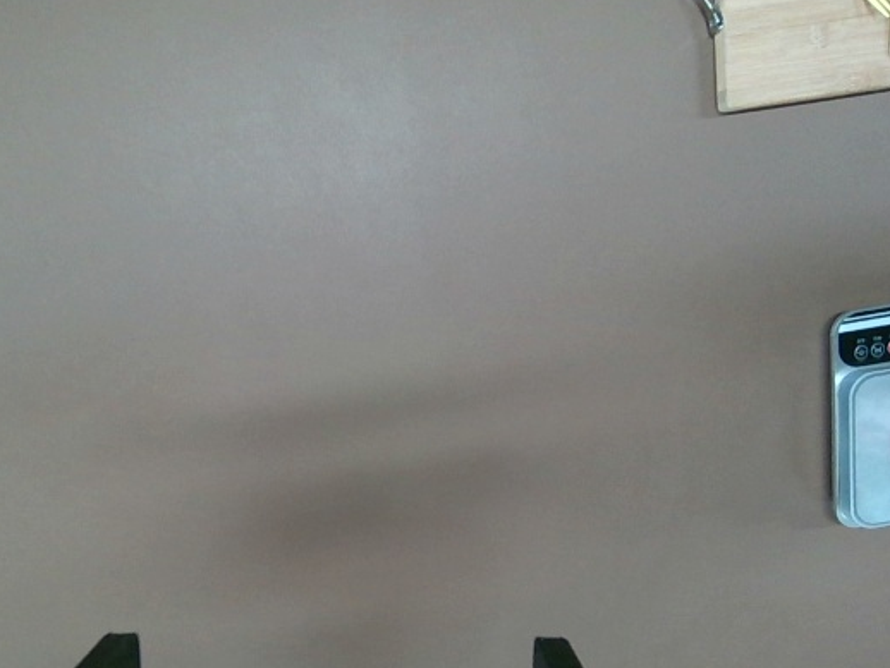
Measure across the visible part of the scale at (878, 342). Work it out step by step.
Actual span ≈ 19.5 cm
Edges: (877, 308), (877, 526)
Span in the image = 526 - 308 = 218 px
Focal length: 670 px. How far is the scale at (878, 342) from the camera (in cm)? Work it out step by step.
Distance from the camera = focal length · actual span / span in the image = 670 · 19.5 / 218 = 59.9 cm
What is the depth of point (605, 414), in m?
0.594
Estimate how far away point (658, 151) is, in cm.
54.7
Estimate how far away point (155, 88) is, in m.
0.524
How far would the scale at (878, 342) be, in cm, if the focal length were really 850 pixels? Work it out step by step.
Distance from the camera = focal length · actual span / span in the image = 850 · 19.5 / 218 = 76.0 cm
